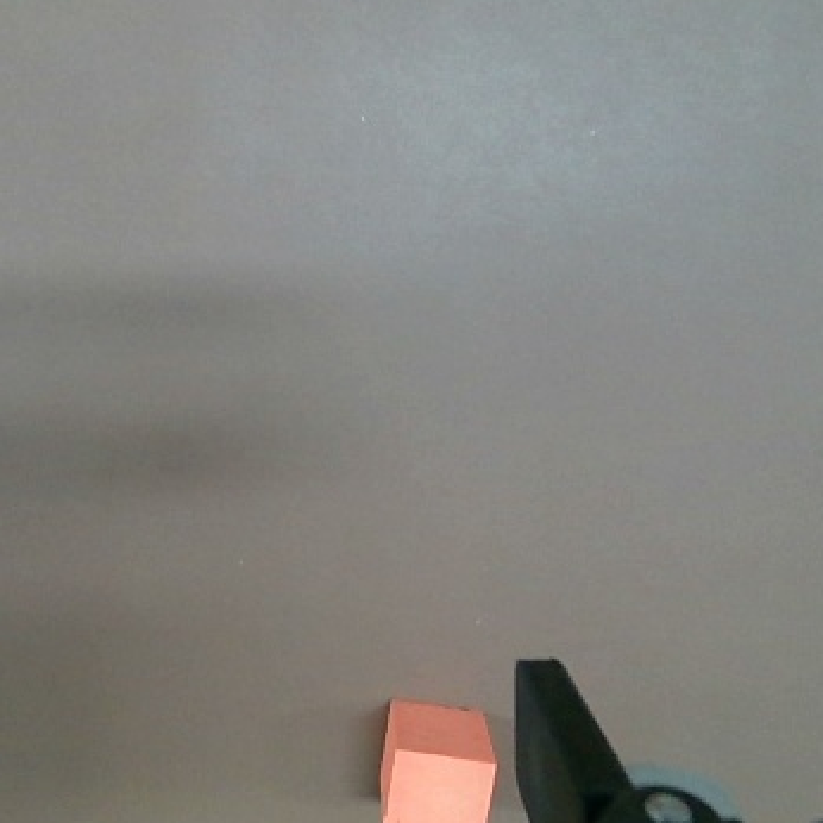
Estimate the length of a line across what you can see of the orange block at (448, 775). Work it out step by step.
Actual size ≈ 6.8 cm
Edges: (381, 766), (494, 782)
Size in the image = √((494 − 381)² + (782 − 766)²) = 114 px
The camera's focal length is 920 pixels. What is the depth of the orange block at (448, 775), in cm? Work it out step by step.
Depth = focal length × actual size / size in the image = 920 × 6.8 / 114 = 54.9 cm
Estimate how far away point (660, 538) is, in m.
0.58
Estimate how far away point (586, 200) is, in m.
0.55
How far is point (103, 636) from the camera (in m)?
0.60
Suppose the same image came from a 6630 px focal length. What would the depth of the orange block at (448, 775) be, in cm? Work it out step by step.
Depth = focal length × actual size / size in the image = 6630 × 6.8 / 114 = 395.5 cm
